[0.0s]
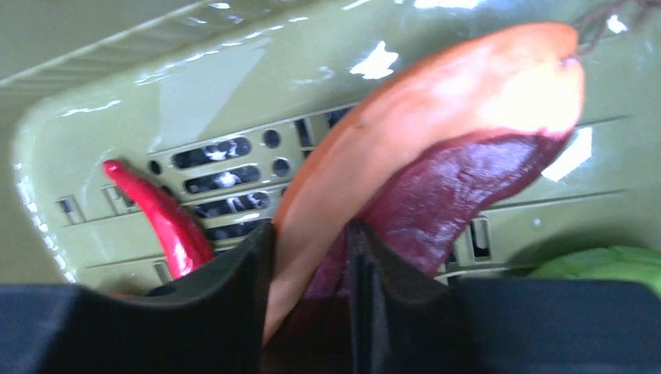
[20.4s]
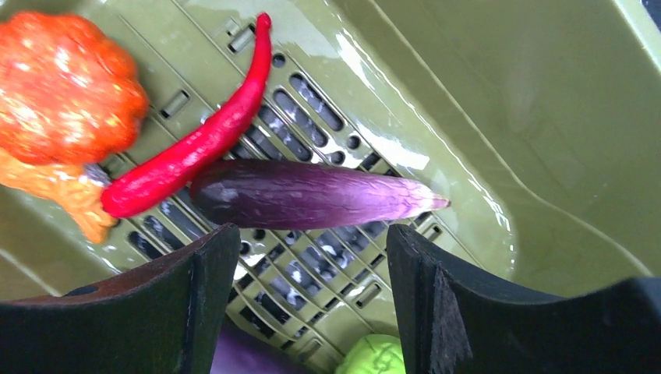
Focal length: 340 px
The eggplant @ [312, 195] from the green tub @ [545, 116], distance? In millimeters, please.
Around 125 millimetres.
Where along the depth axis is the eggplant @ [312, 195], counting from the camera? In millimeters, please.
Around 199 millimetres.
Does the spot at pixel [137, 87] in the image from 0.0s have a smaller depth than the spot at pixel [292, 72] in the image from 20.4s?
Yep.
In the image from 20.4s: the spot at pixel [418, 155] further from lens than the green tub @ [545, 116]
Yep.
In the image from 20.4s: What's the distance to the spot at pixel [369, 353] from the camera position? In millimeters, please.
Around 226 millimetres.
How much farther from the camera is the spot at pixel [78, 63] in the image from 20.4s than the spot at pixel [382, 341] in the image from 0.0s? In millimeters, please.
99 millimetres.
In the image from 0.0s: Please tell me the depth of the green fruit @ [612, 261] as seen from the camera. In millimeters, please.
Around 129 millimetres.
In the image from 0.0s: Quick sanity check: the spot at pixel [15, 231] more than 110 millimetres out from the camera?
Yep.
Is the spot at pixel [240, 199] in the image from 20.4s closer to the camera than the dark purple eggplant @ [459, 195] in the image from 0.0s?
Nope.
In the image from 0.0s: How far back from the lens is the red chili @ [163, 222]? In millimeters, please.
Around 177 millimetres.
